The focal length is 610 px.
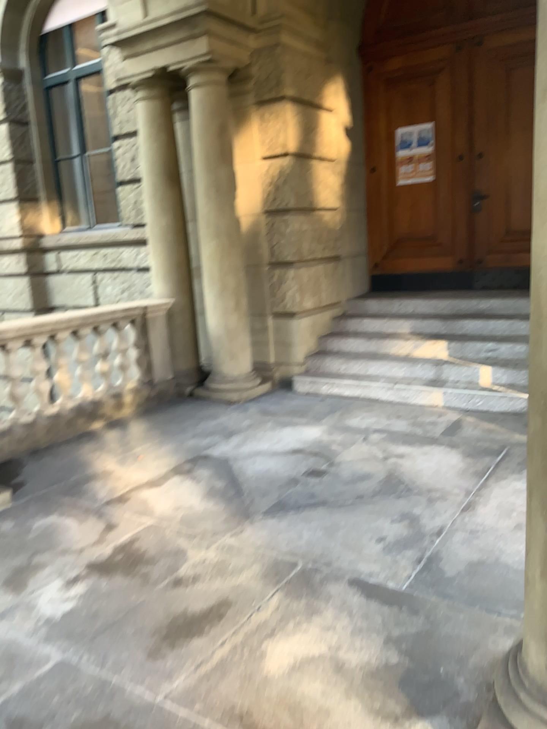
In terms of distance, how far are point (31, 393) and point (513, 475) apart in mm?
3695

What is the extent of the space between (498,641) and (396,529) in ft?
3.03

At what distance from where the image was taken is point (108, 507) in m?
3.61

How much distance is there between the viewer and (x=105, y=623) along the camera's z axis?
2.50 meters

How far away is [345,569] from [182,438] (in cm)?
229

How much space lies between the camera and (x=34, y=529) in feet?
11.1

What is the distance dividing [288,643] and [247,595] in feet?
1.21

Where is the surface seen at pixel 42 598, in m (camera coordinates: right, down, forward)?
(-1.02, 1.08, 2.72)

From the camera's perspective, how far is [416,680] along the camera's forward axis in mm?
2062

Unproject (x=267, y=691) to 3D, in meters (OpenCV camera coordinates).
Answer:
(-0.02, 1.13, 2.06)

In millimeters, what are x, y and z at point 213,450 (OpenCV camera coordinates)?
(-432, 689, 4488)

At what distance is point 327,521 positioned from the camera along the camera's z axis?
3248 mm

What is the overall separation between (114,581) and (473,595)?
5.20 feet

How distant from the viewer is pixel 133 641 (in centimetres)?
238

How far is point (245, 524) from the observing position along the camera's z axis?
328cm

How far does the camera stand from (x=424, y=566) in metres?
2.75

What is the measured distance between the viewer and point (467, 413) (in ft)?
16.1
